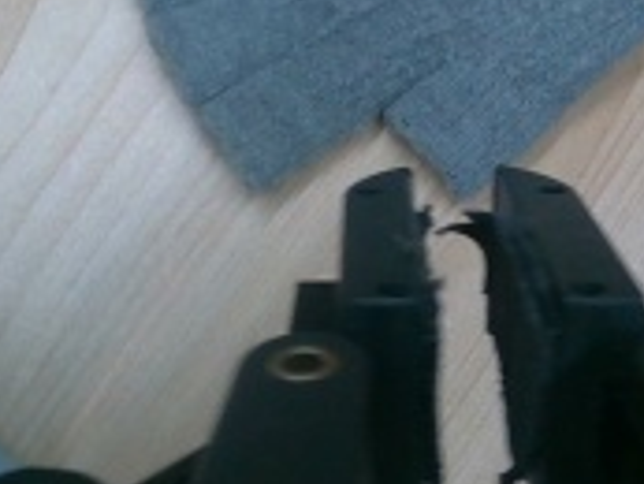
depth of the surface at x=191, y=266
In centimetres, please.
Approximately 18.6cm.

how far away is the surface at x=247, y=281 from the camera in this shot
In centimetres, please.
Approximately 18.5cm.

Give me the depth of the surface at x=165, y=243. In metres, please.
Approximately 0.188m.

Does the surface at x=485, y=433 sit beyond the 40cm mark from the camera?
No.

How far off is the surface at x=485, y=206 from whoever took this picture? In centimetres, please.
Approximately 18.6cm.

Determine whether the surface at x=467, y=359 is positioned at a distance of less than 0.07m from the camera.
No.

